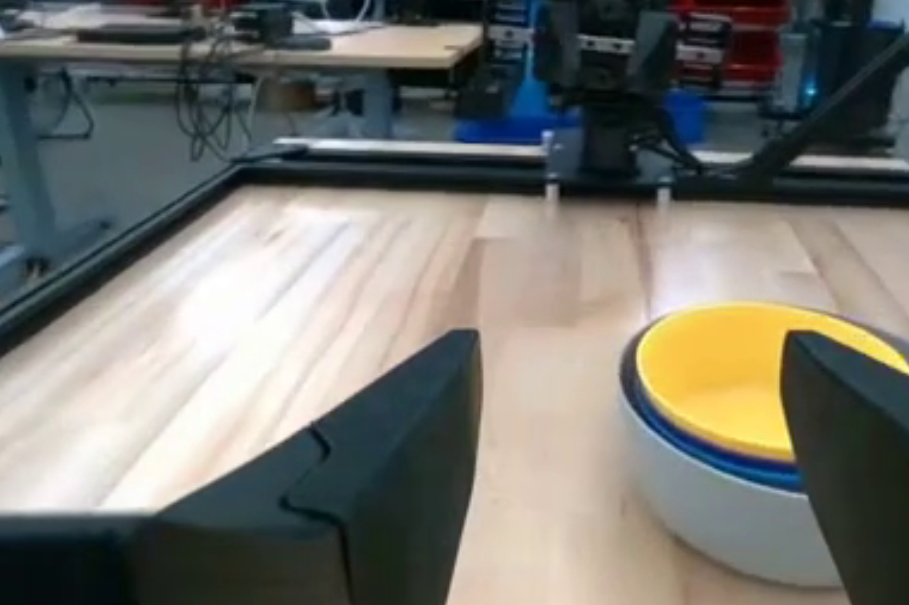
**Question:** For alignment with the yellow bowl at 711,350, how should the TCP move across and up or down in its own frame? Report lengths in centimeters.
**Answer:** 6.0 centimeters right; 12.7 centimeters down

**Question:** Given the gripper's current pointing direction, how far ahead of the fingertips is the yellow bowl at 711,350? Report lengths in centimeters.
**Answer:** 24.2 centimeters

